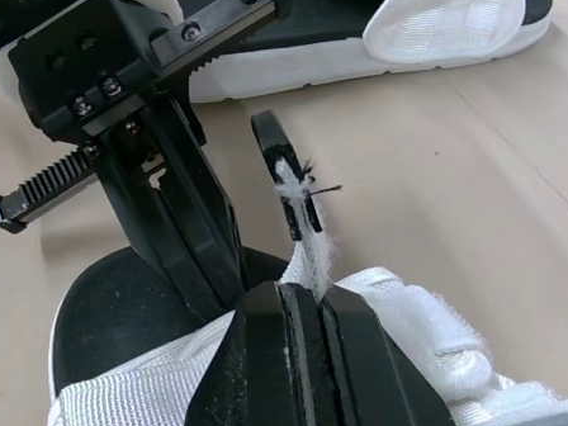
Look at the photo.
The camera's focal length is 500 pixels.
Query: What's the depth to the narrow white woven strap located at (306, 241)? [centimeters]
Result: 9.9 cm
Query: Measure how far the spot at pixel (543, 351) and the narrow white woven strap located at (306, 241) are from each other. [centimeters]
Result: 12.7 cm
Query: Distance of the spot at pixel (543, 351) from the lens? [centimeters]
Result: 17.9 cm
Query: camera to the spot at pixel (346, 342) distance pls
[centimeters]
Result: 6.8 cm
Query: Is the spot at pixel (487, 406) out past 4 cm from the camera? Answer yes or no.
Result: yes
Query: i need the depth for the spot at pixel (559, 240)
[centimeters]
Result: 21.8 cm
